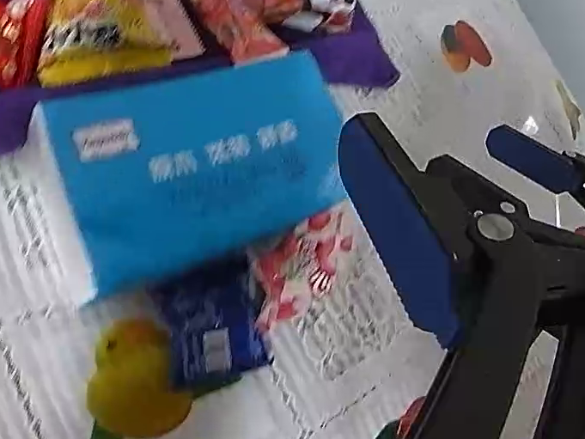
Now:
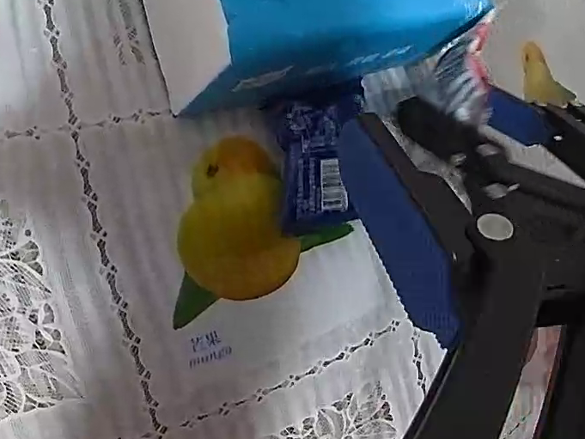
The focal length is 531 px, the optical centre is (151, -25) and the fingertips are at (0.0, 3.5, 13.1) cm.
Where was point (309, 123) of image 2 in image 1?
[192, 305]
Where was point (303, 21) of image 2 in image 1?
[161, 252]
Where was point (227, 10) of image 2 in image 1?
[92, 254]
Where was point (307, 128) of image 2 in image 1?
[190, 309]
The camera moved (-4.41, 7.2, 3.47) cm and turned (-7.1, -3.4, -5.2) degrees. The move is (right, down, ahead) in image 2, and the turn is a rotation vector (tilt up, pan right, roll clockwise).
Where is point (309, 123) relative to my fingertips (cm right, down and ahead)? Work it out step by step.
Match in image 1: (192, 305)
Lens distortion: too large to triangulate
Depth by eye ≈ 19.8 cm
Right of the camera ≈ 6.3 cm
Down from the camera ≈ 5.9 cm
Offset = (right, down, depth) − fingertips = (6.3, 5.9, 19.8) − (0.0, 3.5, 13.1) = (6.3, 2.4, 6.7) cm
Is that point where the fingertips would close? no
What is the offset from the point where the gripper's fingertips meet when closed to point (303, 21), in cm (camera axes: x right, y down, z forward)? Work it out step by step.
Match in image 1: (161, 252)
Lens distortion: too large to triangulate
Depth by eye ≈ 16.8 cm
Right of the camera ≈ 5.0 cm
Down from the camera ≈ 1.5 cm
Offset = (right, down, depth) − fingertips = (5.0, 1.5, 16.8) − (0.0, 3.5, 13.1) = (5.0, -2.0, 3.7) cm
Is that point where the fingertips would close? no
